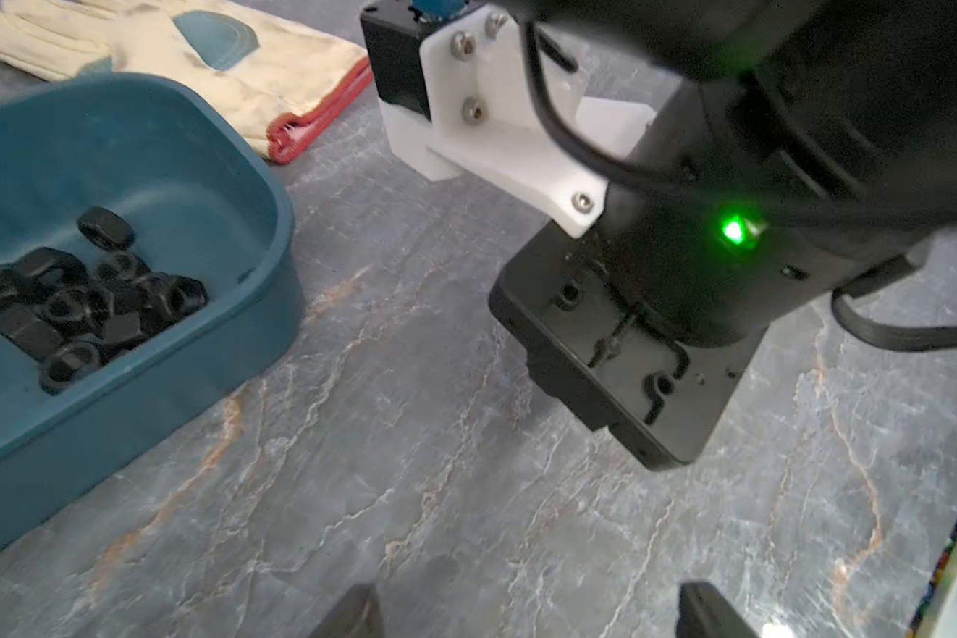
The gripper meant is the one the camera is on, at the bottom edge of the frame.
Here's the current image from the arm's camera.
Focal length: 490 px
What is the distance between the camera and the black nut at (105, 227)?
9.8 inches
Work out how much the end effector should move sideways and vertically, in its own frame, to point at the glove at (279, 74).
6.8 inches to the left / 3.3 inches up
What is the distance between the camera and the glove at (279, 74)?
13.6 inches
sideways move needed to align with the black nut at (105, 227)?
8.4 inches to the left
